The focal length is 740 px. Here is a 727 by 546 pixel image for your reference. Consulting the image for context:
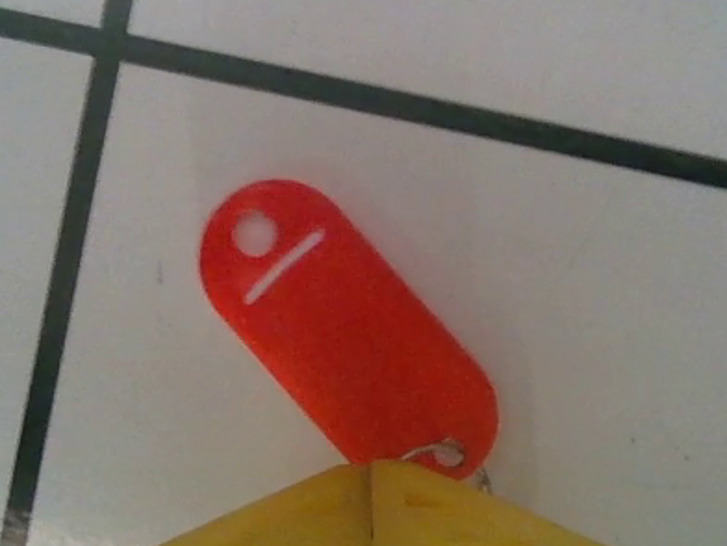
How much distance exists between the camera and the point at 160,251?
3.98 inches

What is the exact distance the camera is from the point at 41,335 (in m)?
0.10

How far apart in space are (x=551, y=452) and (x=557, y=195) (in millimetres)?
35

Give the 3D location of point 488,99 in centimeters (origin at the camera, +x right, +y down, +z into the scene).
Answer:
(1.7, -2.3, 9.8)

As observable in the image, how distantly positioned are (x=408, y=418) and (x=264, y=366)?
2.1 cm

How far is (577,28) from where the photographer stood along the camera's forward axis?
0.318 feet

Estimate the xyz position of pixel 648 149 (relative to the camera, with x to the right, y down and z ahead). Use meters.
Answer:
(0.038, -0.017, 0.098)

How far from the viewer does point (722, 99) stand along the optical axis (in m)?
0.10

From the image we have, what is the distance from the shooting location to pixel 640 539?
10.3 cm

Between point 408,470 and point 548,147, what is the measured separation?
46 millimetres

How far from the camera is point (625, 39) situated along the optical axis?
0.10 m

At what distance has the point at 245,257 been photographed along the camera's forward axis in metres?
0.10

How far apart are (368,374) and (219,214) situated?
0.03 metres

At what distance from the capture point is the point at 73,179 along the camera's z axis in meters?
0.10

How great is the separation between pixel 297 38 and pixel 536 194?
3.9 centimetres

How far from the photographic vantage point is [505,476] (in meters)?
0.10

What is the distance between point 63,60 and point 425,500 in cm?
7.5

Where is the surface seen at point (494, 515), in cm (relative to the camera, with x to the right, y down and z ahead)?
(1.3, 2.5, 7.7)
